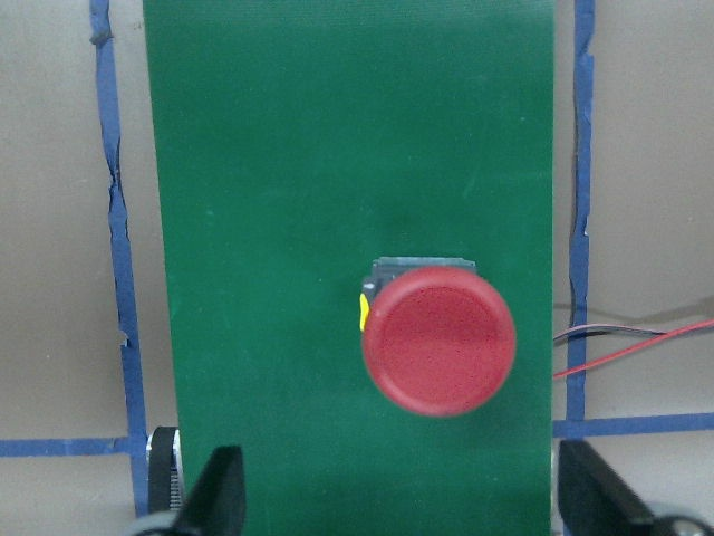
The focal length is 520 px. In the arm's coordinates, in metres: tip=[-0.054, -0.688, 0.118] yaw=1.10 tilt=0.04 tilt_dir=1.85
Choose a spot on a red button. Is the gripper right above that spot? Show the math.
Red button: pixel (440, 332)
Going straight down, the gripper lands at: (386, 404)
Gap right in the image ≈ 0.011 m
Gap up in the image ≈ 0.042 m
Image right, in the arm's axes = (cos(yaw), sin(yaw)) = (cos(1.10), sin(1.10)) = (0.454, 0.891)
Image up, in the arm's axes = (-sin(yaw), cos(yaw)) = (-0.891, 0.454)
Move = gap right × image right + gap up × image up = 0.011 × (0.454, 0.891) + 0.042 × (-0.891, 0.454) = (-0.032, 0.029) m
Target = tip + move = (-0.054, -0.688) + (-0.032, 0.029) = (-0.086, -0.659) m
Distance to move = √((-0.032)² + 0.029²) = 0.043 m
Lined up (within 0.02 m)? 0.043 ≥ 0.02, so no
